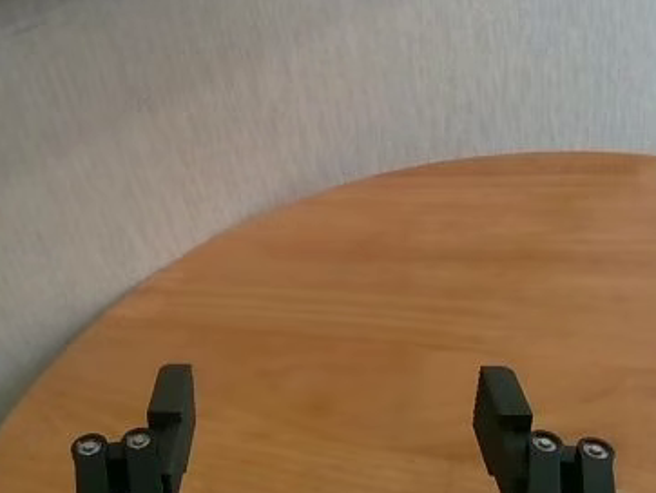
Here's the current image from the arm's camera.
For this photo, is the surface at (551, 8) or the surface at (13, 57) closer to the camera?
=> The surface at (13, 57).
What depth would a depth sensor at the camera report for the surface at (279, 96)?
=> Approximately 0.576 metres.
how far is it the surface at (655, 428) to the surface at (551, 8)
=> Approximately 0.563 metres.
distance from camera to the surface at (212, 252)?
=> Approximately 0.556 metres.
